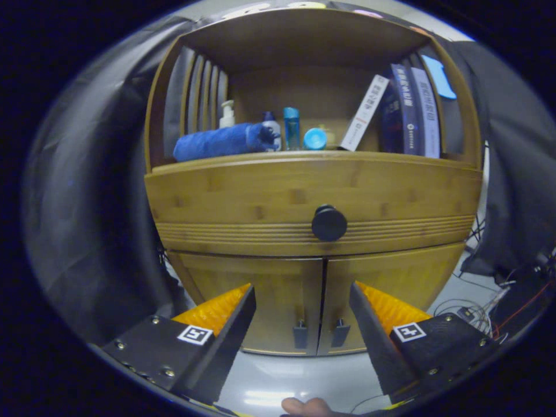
the spot at [423, 315] distance from viewpoint	0.070 m
the tall blue bottle near [291, 128] distance from viewpoint	0.469 m
the countertop near [311, 156] distance from viewpoint	0.196 m
the rolled blue towel near [221, 142] distance from viewpoint	0.291 m
the white pump bottle near [227, 114] distance from viewpoint	0.451 m
the spot at [415, 91] distance from viewpoint	0.237 m
the spot at [172, 173] distance to camera	0.227 m
